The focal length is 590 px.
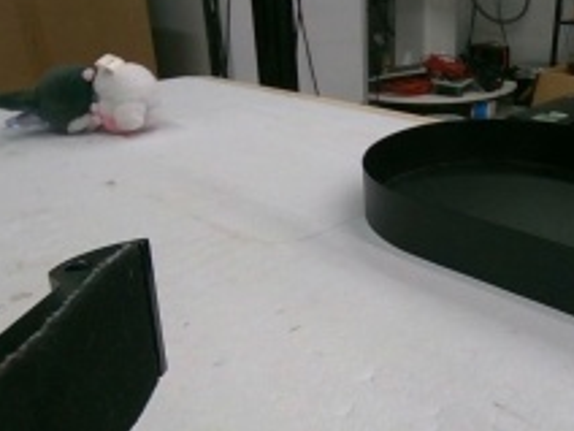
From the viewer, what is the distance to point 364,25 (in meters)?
2.745

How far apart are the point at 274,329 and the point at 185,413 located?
5.2 cm

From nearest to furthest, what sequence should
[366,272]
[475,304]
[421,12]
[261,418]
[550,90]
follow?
[261,418] → [475,304] → [366,272] → [550,90] → [421,12]

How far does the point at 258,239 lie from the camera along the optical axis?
1.021ft

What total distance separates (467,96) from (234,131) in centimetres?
261.6

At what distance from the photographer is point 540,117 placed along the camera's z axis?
5.221 feet

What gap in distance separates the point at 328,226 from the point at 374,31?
115.94 inches

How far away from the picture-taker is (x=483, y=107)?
291.9cm

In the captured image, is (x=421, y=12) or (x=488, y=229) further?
(x=421, y=12)

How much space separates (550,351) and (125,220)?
0.243 m

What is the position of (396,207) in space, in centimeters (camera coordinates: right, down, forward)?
(5.3, -0.4, 27.9)

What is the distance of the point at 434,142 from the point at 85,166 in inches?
9.89

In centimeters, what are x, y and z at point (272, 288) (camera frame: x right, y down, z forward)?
(-0.6, 3.3, 26.4)

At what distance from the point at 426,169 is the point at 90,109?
301 mm

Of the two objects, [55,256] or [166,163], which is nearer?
[55,256]

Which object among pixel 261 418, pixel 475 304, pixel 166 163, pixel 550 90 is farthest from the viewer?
pixel 550 90

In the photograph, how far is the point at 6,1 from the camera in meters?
1.878

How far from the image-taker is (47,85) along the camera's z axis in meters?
0.534

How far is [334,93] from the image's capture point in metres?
2.726

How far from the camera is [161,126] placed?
552mm

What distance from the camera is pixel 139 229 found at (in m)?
0.338

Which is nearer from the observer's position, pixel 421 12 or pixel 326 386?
pixel 326 386

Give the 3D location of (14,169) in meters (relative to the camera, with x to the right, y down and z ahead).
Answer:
(-0.193, -0.033, 0.459)
